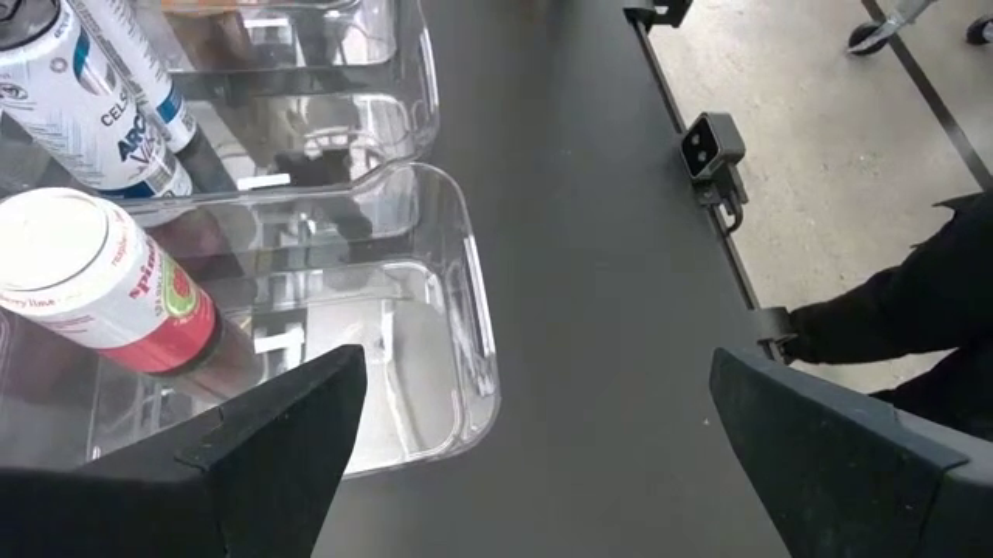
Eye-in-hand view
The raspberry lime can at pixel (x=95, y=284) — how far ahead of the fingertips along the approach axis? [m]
0.118 m ahead.
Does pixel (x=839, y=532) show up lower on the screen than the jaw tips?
Yes.
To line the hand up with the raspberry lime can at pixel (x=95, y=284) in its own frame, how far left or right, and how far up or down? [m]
The gripper should go 0.197 m to the left and 0.022 m down.
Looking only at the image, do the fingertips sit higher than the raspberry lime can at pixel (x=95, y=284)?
No.
